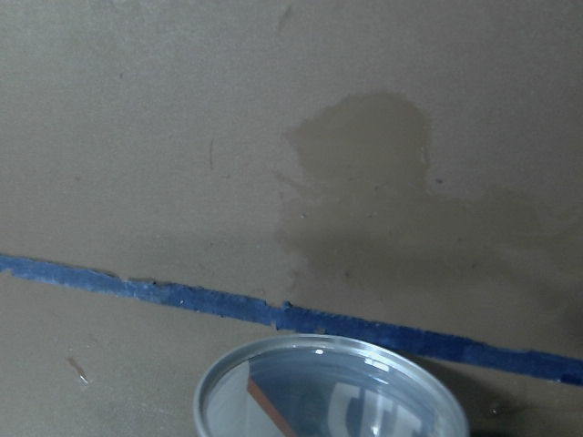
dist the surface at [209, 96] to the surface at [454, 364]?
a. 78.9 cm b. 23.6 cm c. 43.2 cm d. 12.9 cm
d.

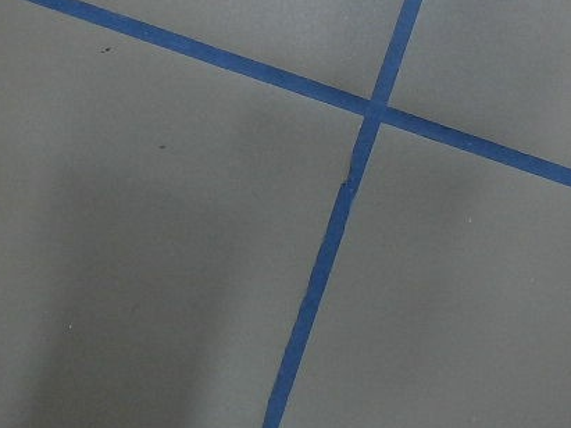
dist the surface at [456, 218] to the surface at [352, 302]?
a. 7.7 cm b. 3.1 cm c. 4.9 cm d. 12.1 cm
a.

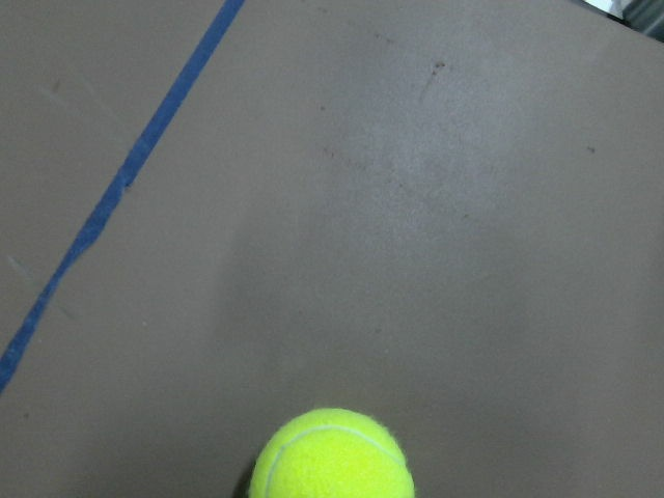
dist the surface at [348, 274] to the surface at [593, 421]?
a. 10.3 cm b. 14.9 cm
b.

